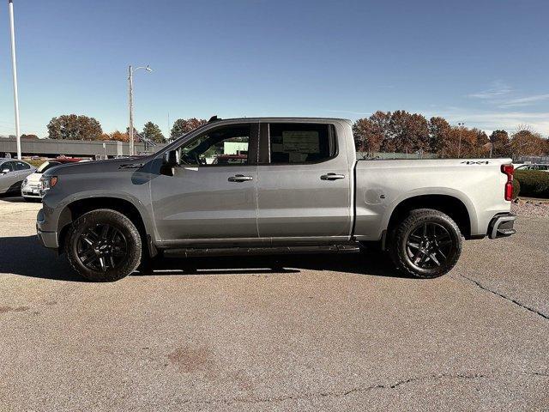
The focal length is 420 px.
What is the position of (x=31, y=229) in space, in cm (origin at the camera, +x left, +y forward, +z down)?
(500, 853, 48)

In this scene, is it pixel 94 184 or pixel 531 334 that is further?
pixel 94 184

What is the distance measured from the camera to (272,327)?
3.76 metres

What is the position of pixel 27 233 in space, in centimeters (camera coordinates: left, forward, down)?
(477, 804, 54)

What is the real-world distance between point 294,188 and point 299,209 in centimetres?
26

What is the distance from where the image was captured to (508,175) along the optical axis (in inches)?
202

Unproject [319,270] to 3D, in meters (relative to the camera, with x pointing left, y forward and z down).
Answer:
(-0.60, 5.54, 0.86)

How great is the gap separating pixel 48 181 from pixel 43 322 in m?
1.90

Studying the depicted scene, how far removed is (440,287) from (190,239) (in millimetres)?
3009

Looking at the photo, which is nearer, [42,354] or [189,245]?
[42,354]

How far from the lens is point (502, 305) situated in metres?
4.29

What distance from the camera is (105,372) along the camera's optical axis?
2996 millimetres

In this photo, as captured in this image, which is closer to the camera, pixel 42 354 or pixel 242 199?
pixel 42 354

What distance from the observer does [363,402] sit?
8.64ft

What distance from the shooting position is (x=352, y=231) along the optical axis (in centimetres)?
514

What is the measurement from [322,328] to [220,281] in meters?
1.73

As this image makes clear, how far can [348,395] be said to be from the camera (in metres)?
2.72

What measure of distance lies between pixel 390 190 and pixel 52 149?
7937cm

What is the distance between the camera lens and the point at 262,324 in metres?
3.84

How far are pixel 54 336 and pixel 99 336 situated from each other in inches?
15.7

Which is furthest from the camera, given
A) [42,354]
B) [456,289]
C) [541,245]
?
[541,245]

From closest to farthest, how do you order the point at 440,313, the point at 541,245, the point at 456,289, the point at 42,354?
the point at 42,354 < the point at 440,313 < the point at 456,289 < the point at 541,245

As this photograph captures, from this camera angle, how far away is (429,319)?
155 inches
